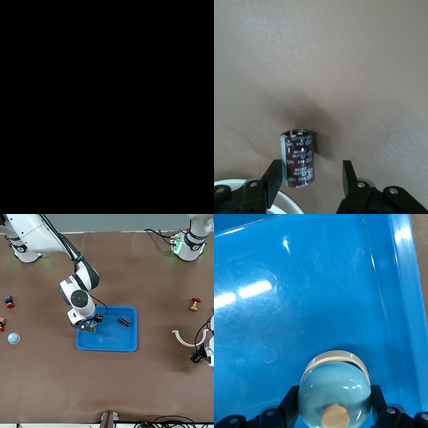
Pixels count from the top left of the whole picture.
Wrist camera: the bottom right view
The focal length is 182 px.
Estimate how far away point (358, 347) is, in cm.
16.9
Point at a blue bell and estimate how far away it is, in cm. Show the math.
Location: (334, 401)
Edges: (298, 393), (370, 393)
Size in the image = 370 − 298 = 72 px
Real size ≈ 5.3 cm
Distance from the camera = focal length × real size ÷ size in the image = 182 × 5.3 ÷ 72 = 13.4 cm
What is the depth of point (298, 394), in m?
0.133
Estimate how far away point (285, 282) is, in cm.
15.6
